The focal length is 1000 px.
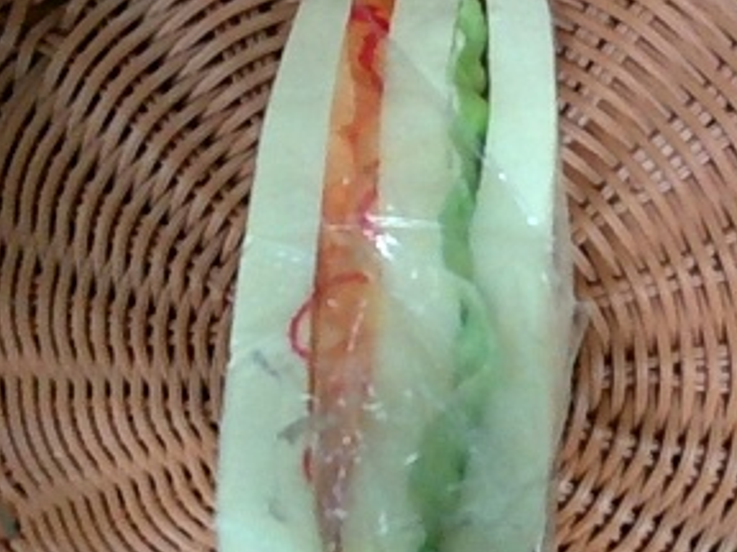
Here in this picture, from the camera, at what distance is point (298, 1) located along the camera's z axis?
8.17 inches

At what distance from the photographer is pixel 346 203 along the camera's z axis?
0.155 metres

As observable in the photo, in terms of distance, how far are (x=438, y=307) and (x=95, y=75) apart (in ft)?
0.379

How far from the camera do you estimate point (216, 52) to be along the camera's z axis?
0.216 meters

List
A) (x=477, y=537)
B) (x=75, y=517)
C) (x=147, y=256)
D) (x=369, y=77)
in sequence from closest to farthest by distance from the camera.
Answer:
(x=477, y=537)
(x=369, y=77)
(x=147, y=256)
(x=75, y=517)

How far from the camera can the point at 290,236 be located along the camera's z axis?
0.506 feet

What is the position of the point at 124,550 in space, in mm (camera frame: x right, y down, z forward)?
(-56, 65, 254)

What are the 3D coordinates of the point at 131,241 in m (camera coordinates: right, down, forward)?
(-0.052, -0.008, 0.233)

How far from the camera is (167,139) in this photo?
0.224m

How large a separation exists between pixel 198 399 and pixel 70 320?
0.113 ft

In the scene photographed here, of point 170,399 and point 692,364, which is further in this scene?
point 170,399

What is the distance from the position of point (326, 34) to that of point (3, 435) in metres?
0.134

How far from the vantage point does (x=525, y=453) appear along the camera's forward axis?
0.456 ft

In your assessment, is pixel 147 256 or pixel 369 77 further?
pixel 147 256

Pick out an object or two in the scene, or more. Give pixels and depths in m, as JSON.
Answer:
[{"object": "sandwich", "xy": [395, 415], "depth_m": 0.138}]

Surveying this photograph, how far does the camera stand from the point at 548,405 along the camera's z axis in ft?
0.472

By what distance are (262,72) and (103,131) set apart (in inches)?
1.56

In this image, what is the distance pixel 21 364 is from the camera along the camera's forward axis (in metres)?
0.248
